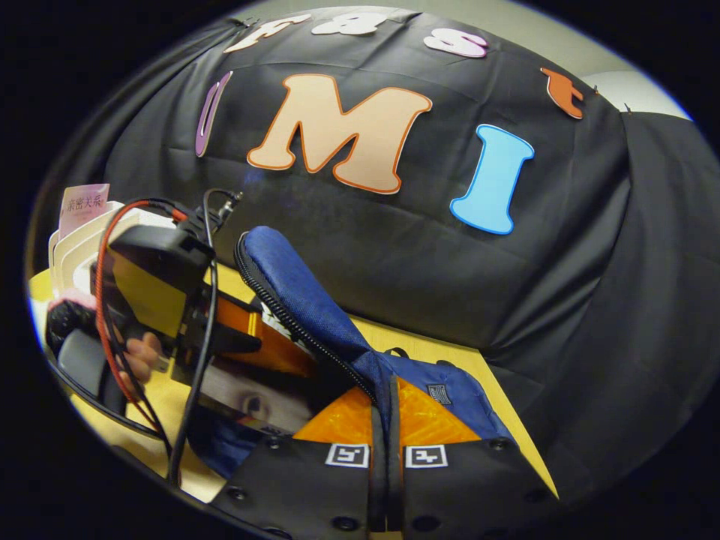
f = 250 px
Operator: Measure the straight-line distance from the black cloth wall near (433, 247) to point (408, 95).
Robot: Around 42.6 centimetres, point to point.
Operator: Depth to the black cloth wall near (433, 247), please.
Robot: The camera is 52.6 centimetres from the black cloth wall near (433, 247).
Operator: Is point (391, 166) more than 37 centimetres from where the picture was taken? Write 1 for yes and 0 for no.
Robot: 1
